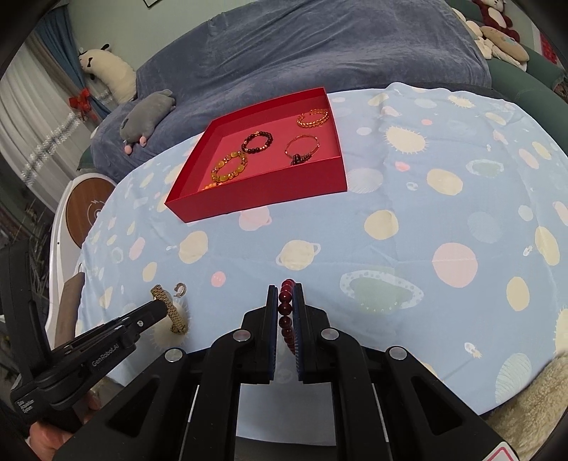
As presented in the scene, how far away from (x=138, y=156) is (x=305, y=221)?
1.200 meters

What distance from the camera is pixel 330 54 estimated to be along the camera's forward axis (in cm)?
76.9

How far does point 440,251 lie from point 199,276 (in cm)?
26.1

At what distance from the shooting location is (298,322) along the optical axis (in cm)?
8.6

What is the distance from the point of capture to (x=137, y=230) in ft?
1.192

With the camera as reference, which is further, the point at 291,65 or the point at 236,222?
the point at 291,65

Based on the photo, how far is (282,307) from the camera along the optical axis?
0.122 metres

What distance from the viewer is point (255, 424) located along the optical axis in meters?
0.138

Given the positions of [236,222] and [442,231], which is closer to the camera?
[442,231]

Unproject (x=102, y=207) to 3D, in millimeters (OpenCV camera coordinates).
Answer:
(-1056, -179, 933)

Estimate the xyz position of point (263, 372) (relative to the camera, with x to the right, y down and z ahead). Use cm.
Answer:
(-0.7, 4.4, 6.2)

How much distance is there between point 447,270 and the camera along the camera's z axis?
0.156 meters

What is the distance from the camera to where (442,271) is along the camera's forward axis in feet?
0.518

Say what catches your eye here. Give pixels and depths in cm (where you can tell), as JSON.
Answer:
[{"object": "hoop earring", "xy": [180, 289]}, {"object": "gold link watch", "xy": [170, 308], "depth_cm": 19.6}, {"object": "red box", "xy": [255, 198], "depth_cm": 26.2}, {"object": "dark red bead bracelet", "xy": [287, 308]}]

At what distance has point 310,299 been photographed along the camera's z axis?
0.189 m

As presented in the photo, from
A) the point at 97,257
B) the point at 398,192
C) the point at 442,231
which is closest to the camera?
the point at 442,231

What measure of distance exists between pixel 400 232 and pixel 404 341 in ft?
0.336

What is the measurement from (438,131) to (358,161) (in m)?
0.158
